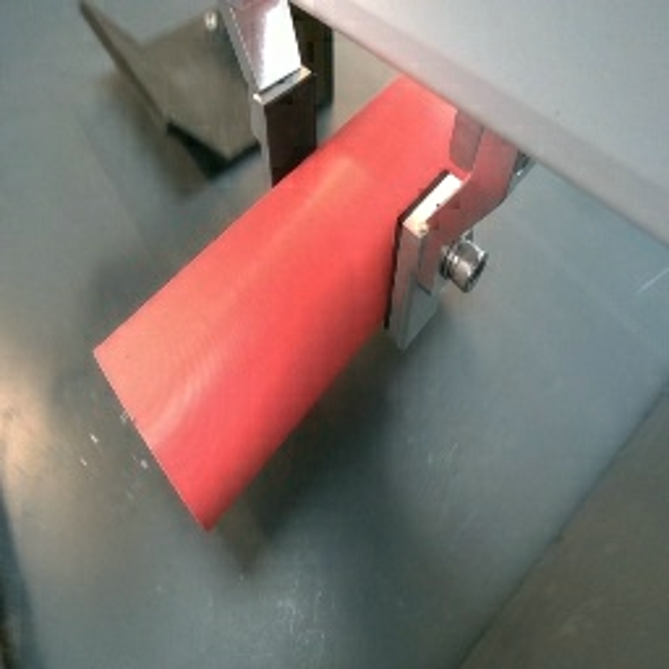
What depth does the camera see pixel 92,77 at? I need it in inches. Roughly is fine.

11 inches

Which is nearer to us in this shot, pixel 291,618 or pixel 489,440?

pixel 291,618

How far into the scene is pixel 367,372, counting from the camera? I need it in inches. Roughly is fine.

7 inches

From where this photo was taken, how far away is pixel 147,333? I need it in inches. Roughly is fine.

4 inches

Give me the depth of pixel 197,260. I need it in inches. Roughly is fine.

5 inches

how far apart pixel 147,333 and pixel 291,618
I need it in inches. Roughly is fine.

3 inches

